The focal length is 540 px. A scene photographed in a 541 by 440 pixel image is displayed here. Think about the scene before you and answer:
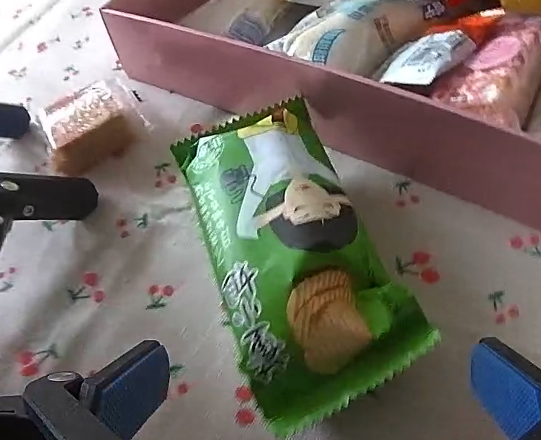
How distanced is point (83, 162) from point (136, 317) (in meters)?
0.08

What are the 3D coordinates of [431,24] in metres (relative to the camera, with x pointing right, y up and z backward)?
(0.082, 0.102, -0.257)

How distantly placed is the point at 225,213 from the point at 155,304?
0.05m

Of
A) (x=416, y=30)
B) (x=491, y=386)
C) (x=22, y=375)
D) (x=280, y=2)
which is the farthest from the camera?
(x=280, y=2)

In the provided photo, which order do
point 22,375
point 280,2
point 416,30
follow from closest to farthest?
1. point 22,375
2. point 416,30
3. point 280,2

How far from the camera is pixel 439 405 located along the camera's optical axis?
0.540 feet

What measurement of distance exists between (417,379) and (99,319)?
0.394 ft

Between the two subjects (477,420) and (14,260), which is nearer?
(477,420)

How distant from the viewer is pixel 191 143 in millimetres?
193

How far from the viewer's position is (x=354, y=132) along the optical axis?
8.51 inches

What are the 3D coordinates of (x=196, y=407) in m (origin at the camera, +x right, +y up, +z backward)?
(-0.026, -0.064, -0.176)

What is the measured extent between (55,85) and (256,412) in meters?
0.22

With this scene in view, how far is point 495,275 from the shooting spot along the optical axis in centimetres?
18.9

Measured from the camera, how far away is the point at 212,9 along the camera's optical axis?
0.892 ft

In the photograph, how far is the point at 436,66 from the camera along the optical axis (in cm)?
20.7

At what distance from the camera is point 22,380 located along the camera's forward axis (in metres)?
0.19

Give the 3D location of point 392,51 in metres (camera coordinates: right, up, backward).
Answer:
(0.059, 0.083, -0.252)

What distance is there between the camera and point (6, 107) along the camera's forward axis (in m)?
0.26

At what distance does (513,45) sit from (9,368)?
0.810ft

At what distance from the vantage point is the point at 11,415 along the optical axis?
80 millimetres

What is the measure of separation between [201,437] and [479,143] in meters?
0.14

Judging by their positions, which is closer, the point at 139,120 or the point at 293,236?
the point at 293,236

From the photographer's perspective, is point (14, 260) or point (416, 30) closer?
point (14, 260)
